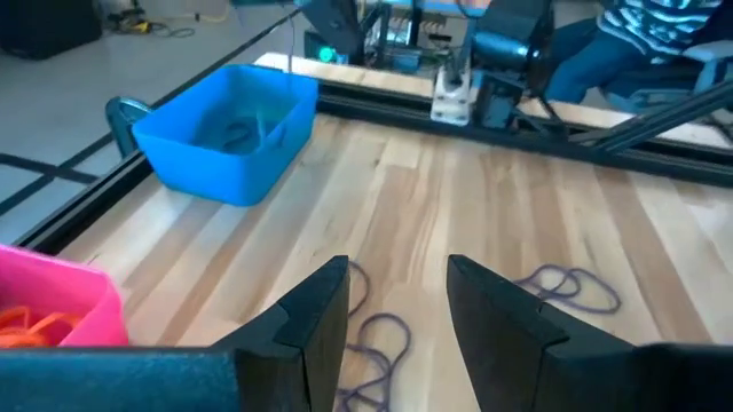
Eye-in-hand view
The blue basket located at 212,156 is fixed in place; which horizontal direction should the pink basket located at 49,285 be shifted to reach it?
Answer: right
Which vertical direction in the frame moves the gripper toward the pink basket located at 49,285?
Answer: down
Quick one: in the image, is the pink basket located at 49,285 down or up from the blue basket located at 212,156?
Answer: down
